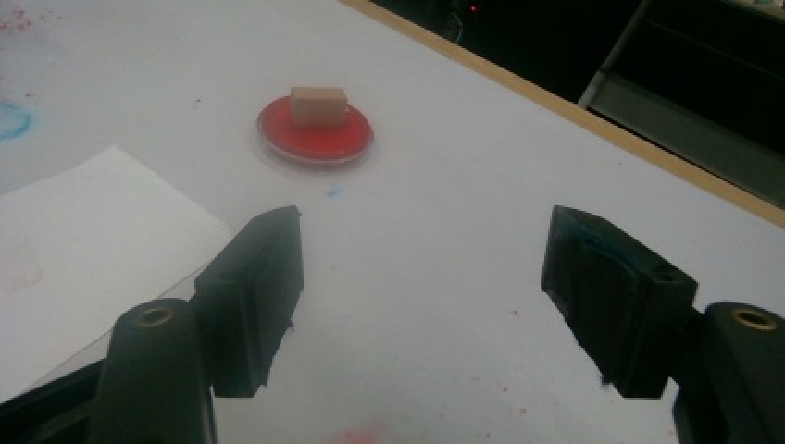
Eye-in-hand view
Side to side, the width of the block is about 2.5 cm.
The longest visible dimension of the block is 3.6 cm.
The dish has a depth from the camera of 27.0 cm.
